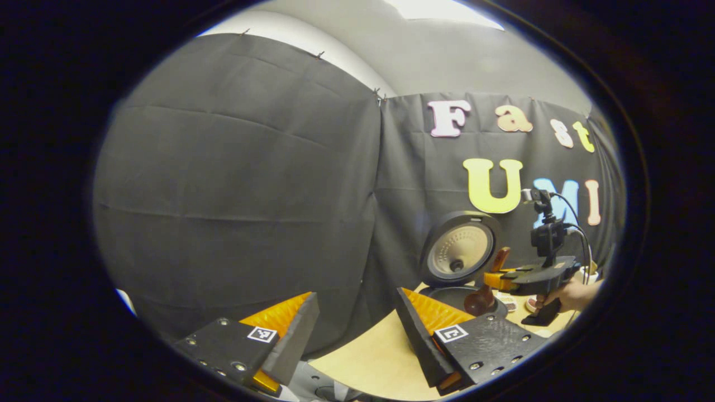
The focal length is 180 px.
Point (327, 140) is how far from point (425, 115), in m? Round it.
0.76 m.

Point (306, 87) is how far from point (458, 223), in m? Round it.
0.95 m.

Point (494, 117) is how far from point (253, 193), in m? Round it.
1.41 m.

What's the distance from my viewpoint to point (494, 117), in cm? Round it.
78 cm.

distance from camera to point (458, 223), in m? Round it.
0.43 m.

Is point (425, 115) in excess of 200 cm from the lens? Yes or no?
No.

